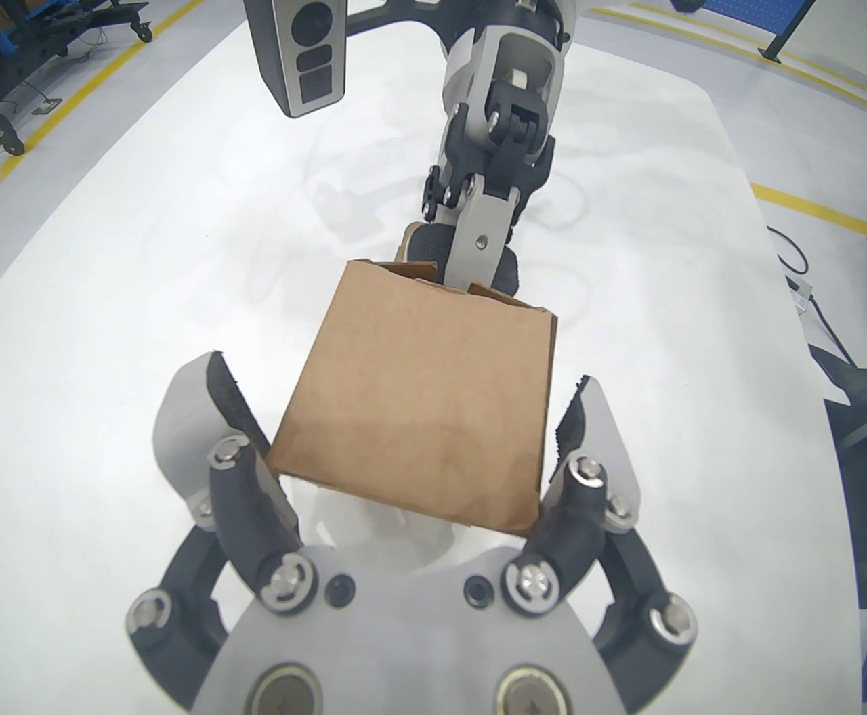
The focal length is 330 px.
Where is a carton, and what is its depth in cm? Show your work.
Pixel: (420, 405)
Opposite edges: (306, 364), (545, 427)
Span in pixels = √((545 − 306)² + (427 − 364)²) = 247 px
Actual span ≈ 8.3 cm
Distance from the camera = focal length × actual span ÷ span in pixels = 330 × 8.3 ÷ 247 = 11.1 cm
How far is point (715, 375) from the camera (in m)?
0.214
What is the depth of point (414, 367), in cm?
11.2
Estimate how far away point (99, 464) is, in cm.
15.9
